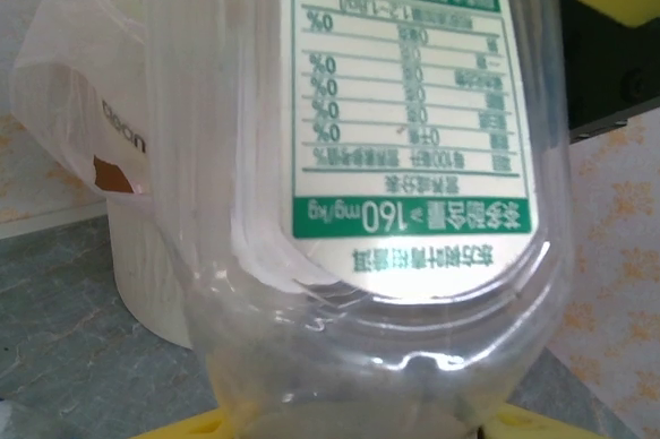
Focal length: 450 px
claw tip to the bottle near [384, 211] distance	2.2 in
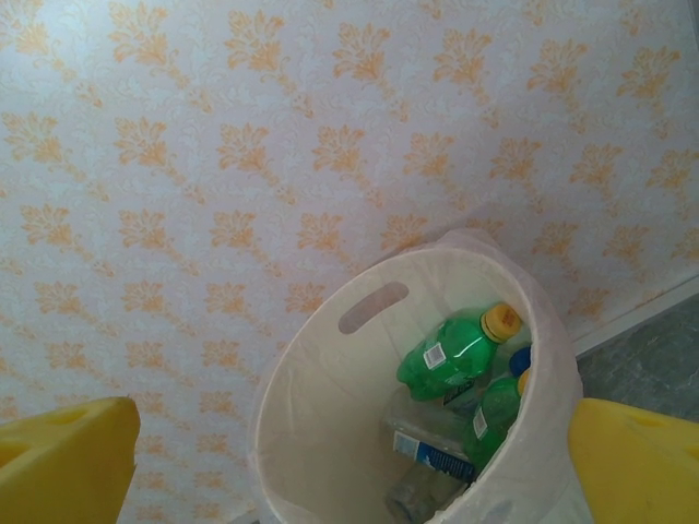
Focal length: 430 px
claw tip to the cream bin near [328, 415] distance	15.4 in
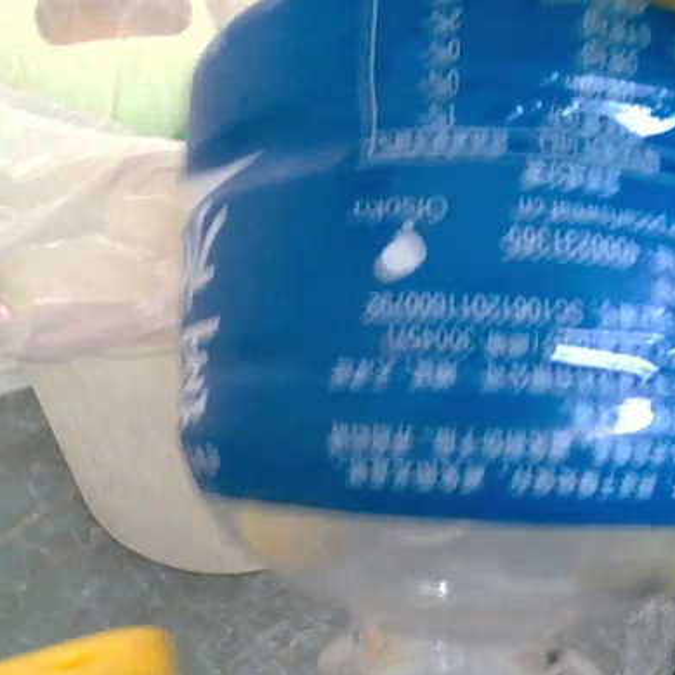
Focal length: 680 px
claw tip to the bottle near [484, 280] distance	2.1 in
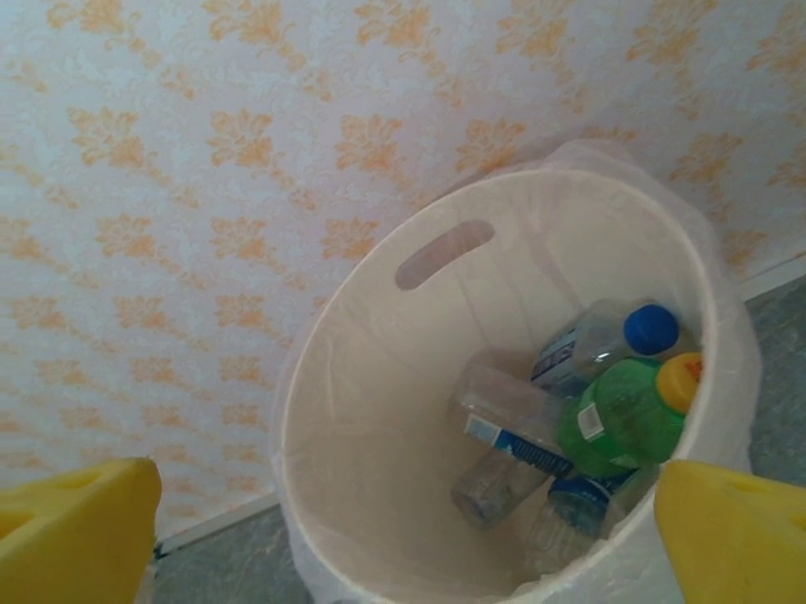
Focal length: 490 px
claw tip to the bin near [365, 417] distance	11.9 in
